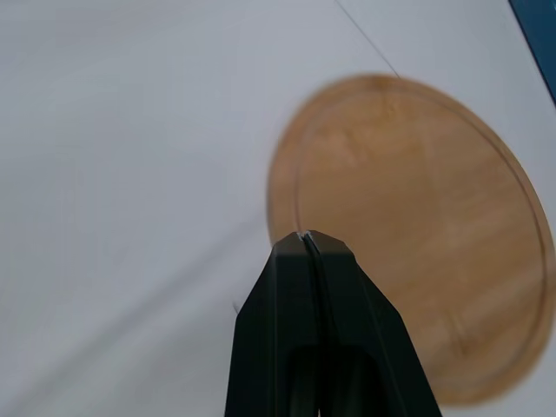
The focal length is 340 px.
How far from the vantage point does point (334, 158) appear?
0.217m

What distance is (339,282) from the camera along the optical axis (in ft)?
0.223

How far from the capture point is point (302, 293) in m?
0.066

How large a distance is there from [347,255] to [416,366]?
1.01 inches

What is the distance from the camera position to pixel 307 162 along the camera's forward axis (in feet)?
0.692

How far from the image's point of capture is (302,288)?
6.7 centimetres

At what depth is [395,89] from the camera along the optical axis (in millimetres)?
259

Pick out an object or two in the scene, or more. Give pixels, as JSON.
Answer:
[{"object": "peel", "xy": [418, 235]}]

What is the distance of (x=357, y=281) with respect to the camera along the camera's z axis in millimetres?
70

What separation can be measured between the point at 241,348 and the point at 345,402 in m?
0.022

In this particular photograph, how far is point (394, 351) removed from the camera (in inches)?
2.37

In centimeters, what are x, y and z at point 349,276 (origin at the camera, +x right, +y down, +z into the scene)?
(1.5, 1.4, 7.0)

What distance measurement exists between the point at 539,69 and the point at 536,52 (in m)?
0.020

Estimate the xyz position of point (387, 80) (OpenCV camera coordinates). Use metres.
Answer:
(0.084, -0.100, 0.260)

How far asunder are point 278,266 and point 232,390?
0.084ft
